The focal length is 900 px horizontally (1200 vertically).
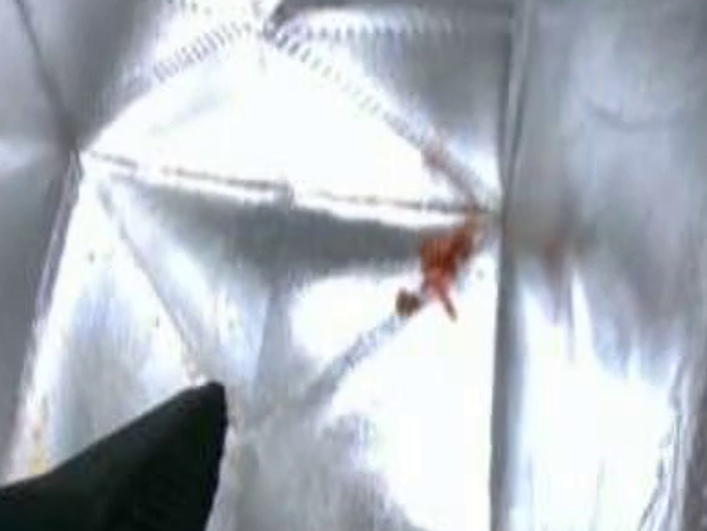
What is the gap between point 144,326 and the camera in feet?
1.206

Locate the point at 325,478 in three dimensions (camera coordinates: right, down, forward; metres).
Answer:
(-0.010, 0.061, 0.339)

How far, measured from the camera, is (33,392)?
1.165ft

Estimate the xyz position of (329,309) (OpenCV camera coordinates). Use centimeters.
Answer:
(-0.8, 1.4, 37.1)

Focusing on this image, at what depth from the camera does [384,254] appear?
0.374 m

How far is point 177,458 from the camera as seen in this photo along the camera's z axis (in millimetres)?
106

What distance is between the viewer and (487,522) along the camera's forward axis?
320 millimetres

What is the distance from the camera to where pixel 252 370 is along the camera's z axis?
364 mm

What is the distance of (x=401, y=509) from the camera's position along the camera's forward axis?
328 millimetres

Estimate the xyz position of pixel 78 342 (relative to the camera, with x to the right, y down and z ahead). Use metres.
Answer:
(-0.103, 0.023, 0.363)

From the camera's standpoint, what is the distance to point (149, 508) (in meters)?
0.099

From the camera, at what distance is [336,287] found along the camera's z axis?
1.224ft
